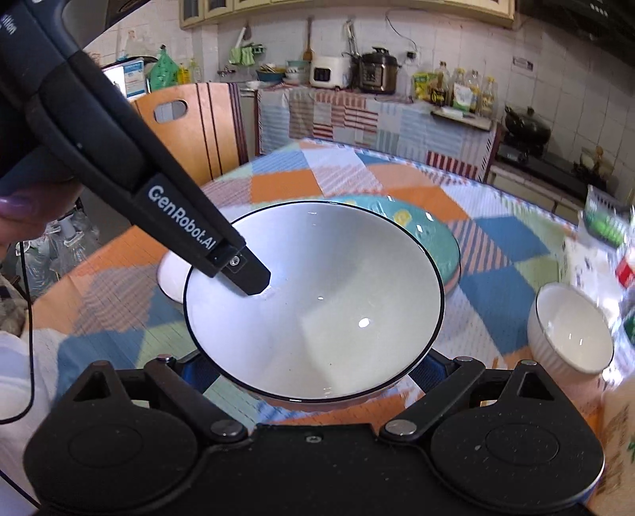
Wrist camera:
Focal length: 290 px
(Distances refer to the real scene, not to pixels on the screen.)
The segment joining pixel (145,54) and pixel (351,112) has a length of 1798 millimetres.
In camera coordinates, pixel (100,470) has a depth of 35 millimetres.
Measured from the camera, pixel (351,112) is 1337 millimetres away.
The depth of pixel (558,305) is 249 millimetres.
